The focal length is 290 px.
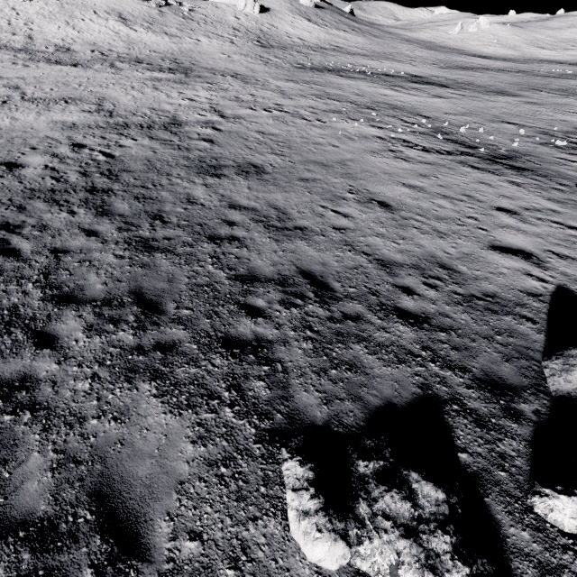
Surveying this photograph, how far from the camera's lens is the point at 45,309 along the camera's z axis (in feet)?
20.5

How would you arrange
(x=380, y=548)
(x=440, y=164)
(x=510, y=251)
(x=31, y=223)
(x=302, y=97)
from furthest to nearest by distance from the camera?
(x=302, y=97)
(x=440, y=164)
(x=510, y=251)
(x=31, y=223)
(x=380, y=548)

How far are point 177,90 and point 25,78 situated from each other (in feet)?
39.8

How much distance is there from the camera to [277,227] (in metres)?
9.62

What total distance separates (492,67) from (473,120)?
122ft

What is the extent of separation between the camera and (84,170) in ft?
39.9

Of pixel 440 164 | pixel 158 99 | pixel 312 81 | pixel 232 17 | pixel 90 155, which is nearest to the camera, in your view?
pixel 90 155

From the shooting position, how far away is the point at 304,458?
4.29m

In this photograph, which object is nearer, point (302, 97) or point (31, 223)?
point (31, 223)

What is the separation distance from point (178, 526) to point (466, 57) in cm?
7520

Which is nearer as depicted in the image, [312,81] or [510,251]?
[510,251]

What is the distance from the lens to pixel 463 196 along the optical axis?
12.3 meters

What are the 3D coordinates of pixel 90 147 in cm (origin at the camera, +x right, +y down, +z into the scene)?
(-970, -692, 1414)

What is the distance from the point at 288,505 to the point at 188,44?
50167 mm

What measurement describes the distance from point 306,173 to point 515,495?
12448 mm

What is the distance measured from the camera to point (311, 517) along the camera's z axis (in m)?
3.71

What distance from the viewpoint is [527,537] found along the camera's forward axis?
3.84 metres

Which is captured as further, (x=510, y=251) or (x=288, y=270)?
(x=510, y=251)

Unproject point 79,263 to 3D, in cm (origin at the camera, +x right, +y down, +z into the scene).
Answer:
(-543, -64, 750)

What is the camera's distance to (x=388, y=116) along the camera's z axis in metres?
21.0

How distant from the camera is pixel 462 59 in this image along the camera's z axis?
50.5 metres

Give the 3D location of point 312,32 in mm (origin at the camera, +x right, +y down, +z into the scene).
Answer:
(4298, -45986, 51906)

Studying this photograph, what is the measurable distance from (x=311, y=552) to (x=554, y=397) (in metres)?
5.35
